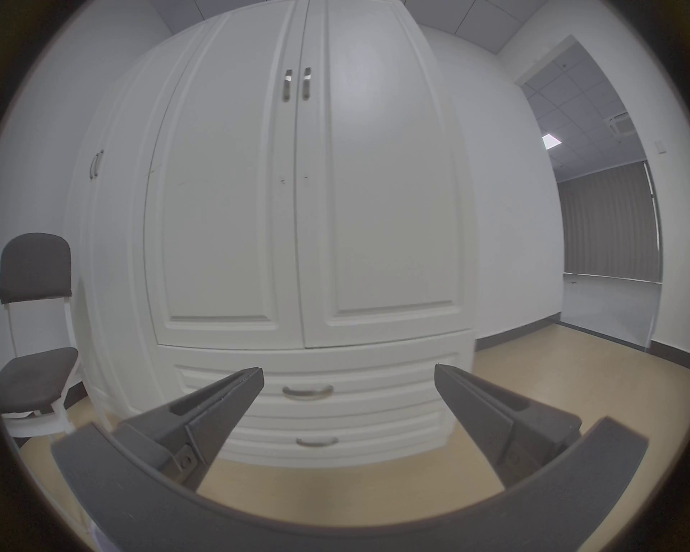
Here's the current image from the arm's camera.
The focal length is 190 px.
Camera distance of point [231, 172]?

~32.1 centimeters.

From the camera, how far is point [436, 147]?

~34.6 centimeters.

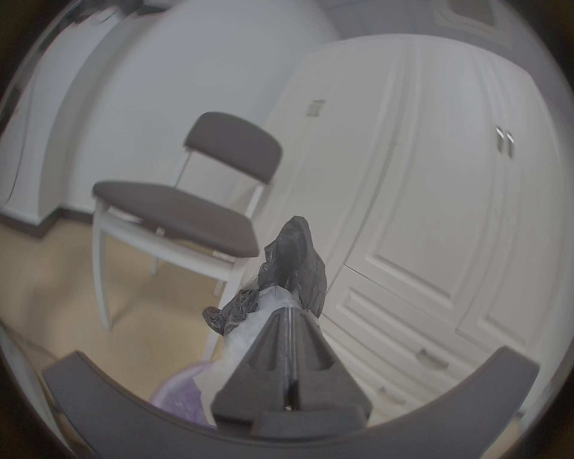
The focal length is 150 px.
Camera distance of point [205, 183]?

~99.2 centimeters.

From the camera, how far is point [337, 339]?

~44.0 centimeters.

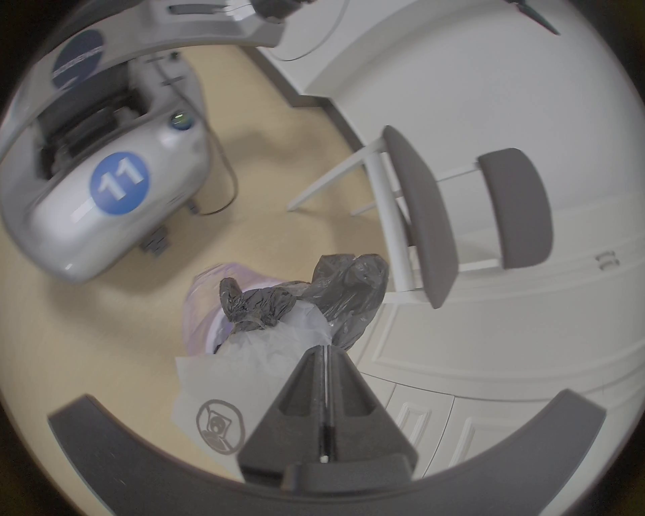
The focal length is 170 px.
Camera distance of point [286, 103]?

~73.3 centimeters.

From the camera, how far is point [278, 213]?

~59.6 centimeters.

